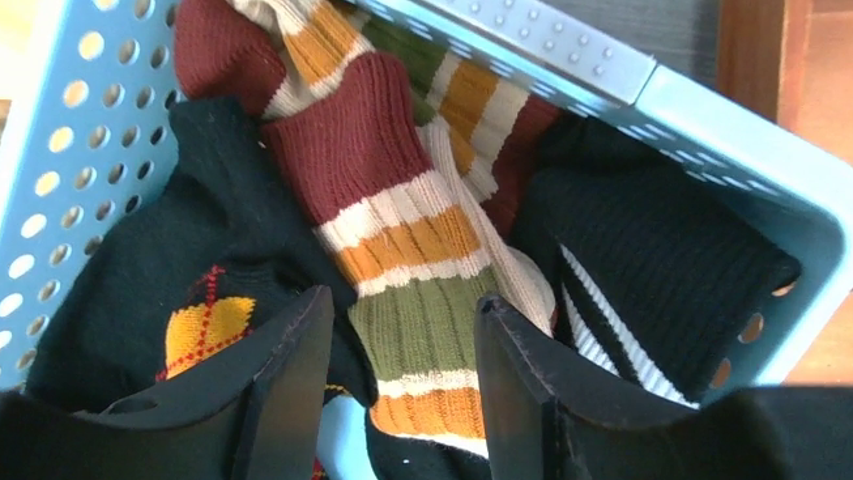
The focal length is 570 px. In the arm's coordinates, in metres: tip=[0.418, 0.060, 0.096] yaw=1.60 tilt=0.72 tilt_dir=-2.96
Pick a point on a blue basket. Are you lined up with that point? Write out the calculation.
Blue basket: pixel (88, 153)
Going straight down, the gripper lands at: (412, 274)
Error right in the picture ≈ -0.103 m
Error up in the picture ≈ 0.038 m
Picture right, in the arm's axes = (cos(yaw), sin(yaw)) = (cos(1.60), sin(1.60)) = (-0.029, 1.000)
Picture up, in the arm's axes = (-sin(yaw), cos(yaw)) = (-1.000, -0.029)
Move = error right · picture right + error up · picture up = -0.103 · (-0.029, 1.000) + 0.038 · (-1.000, -0.029) = (-0.035, -0.104) m
Goal = tip + move = (0.418, 0.060) + (-0.035, -0.104) = (0.383, -0.044) m
Length of the move = √((-0.035)² + (-0.104)²) = 0.110 m
Lined up (within 0.02 m)? 0.110 ≥ 0.02, so no
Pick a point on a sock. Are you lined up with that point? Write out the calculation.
Sock: pixel (664, 271)
Going straight down, the gripper lands at: (412, 274)
Error right in the picture ≈ 0.068 m
Error up in the picture ≈ 0.009 m
Picture right, in the arm's axes = (cos(yaw), sin(yaw)) = (cos(1.60), sin(1.60)) = (-0.029, 1.000)
Picture up, in the arm's axes = (-sin(yaw), cos(yaw)) = (-1.000, -0.029)
Move = error right · picture right + error up · picture up = 0.068 · (-0.029, 1.000) + 0.009 · (-1.000, -0.029) = (-0.011, 0.068) m
Goal = tip + move = (0.418, 0.060) + (-0.011, 0.068) = (0.407, 0.128) m
Length of the move = √((-0.011)² + 0.068²) = 0.069 m
Lined up (within 0.02 m)? 0.069 ≥ 0.02, so no
